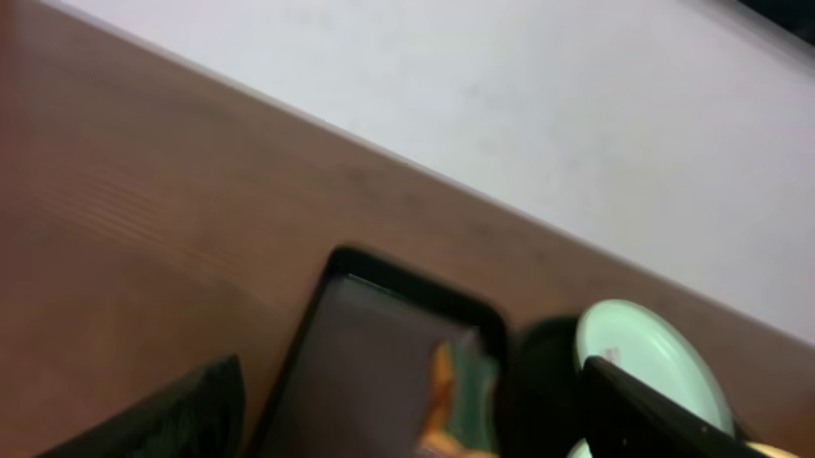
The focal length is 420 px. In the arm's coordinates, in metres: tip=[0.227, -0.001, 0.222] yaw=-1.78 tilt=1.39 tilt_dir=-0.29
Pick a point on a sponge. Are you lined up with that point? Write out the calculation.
Sponge: pixel (446, 395)
Going straight down, the gripper lands: below the picture
Offset right in the picture ≈ 0.123 m
Offset up in the picture ≈ 0.133 m
Picture right, in the arm's axes = (cos(yaw), sin(yaw)) = (cos(-1.78), sin(-1.78)) = (-0.208, -0.978)
Picture up, in the arm's axes = (-sin(yaw), cos(yaw)) = (0.978, -0.208)
Move = offset right × picture right + offset up × picture up = 0.123 × (-0.208, -0.978) + 0.133 × (0.978, -0.208) = (0.104, -0.148) m
Goal = tip + move = (0.227, -0.001) + (0.104, -0.148) = (0.331, -0.149) m
Distance to move = √(0.104² + (-0.148)²) = 0.181 m
Lined up (within 0.02 m)? 0.181 ≥ 0.02, so no
